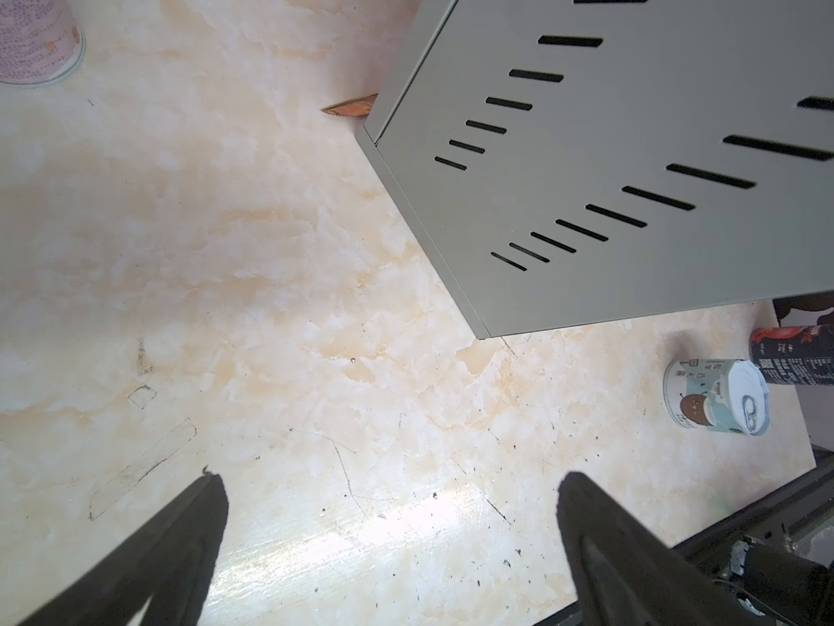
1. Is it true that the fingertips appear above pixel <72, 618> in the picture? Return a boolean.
True
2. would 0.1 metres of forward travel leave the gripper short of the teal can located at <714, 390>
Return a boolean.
True
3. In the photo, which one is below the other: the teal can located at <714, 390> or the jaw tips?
The jaw tips
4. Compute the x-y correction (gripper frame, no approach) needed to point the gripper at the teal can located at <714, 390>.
Right by 13.6 inches, down by 6.5 inches
